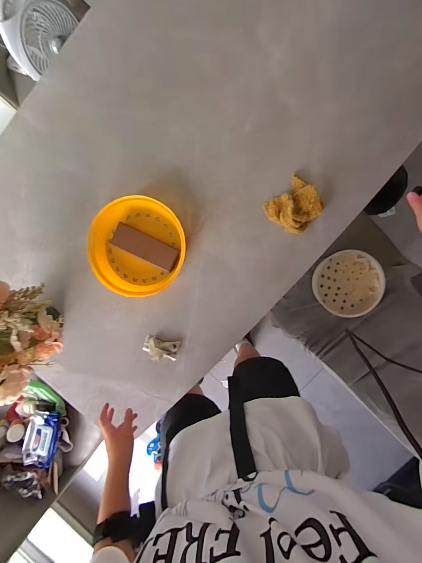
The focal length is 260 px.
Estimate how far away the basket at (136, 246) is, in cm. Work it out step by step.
Edges: (136, 195), (136, 297)
Physical size ≈ 23.8 cm
Apparent size = 297 − 195 = 102 px
Depth = focal length × physical size ÷ apparent size = 260 × 23.8 ÷ 102 = 60.7 cm
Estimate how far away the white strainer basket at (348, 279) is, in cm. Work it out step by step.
Edges: (311, 283), (385, 283)
Physical size ≈ 23.3 cm
Apparent size = 385 − 311 = 74 px
Depth = focal length × physical size ÷ apparent size = 260 × 23.3 ÷ 74 = 81.9 cm
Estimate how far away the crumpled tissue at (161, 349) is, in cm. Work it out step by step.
Edges: (143, 344), (178, 351)
Physical size ≈ 8.7 cm
Apparent size = √((178 − 143)² + (351 − 344)²) = 36 px
Depth = focal length × physical size ÷ apparent size = 260 × 8.7 ÷ 36 = 62.8 cm
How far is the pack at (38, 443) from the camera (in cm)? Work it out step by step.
Edges: (48, 412), (36, 467)
Physical size ≈ 19.3 cm
Apparent size = √((48 − 36)² + (467 − 412)²) = 56 px
Depth = focal length × physical size ÷ apparent size = 260 × 19.3 ÷ 56 = 89.6 cm
